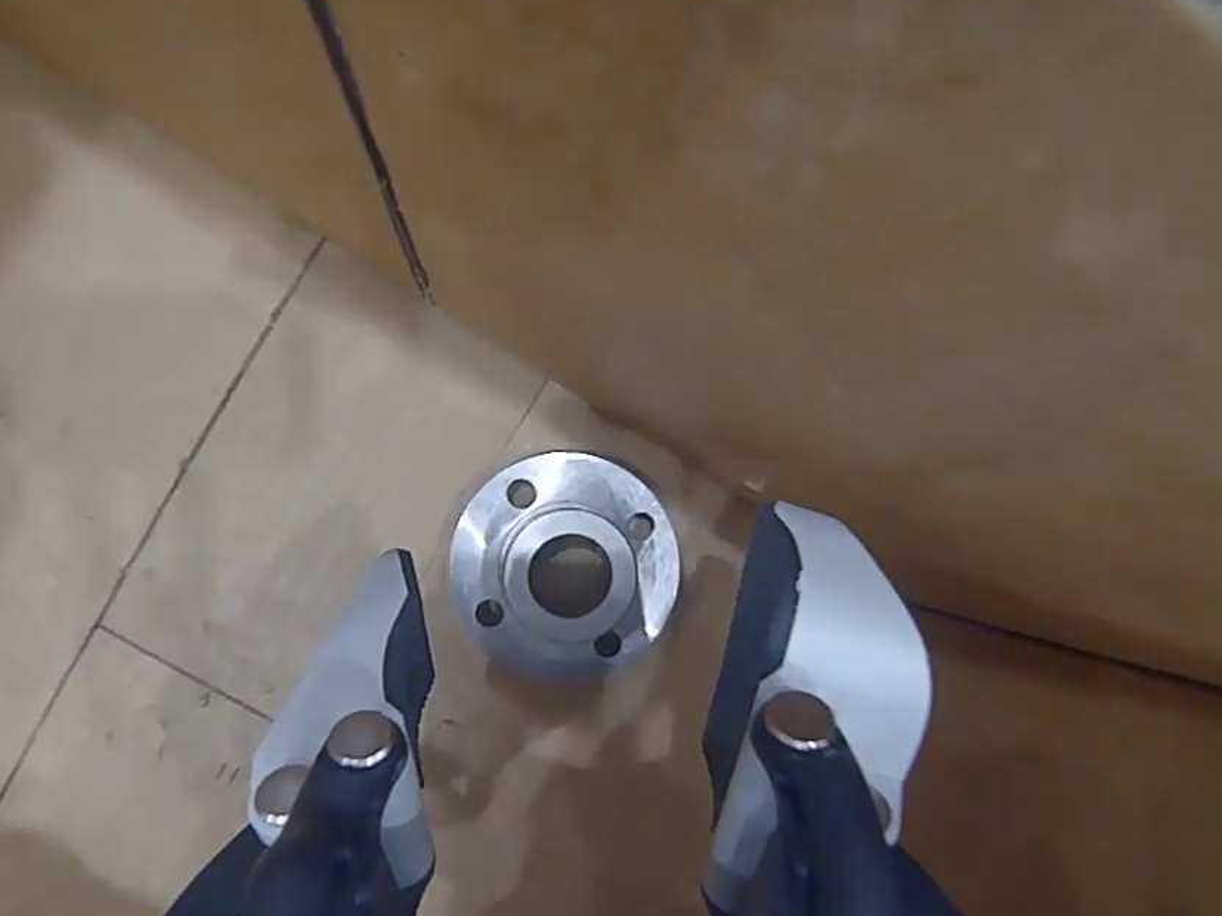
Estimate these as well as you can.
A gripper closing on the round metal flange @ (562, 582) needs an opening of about 5.4cm.
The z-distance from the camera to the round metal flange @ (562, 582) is 16.7cm.
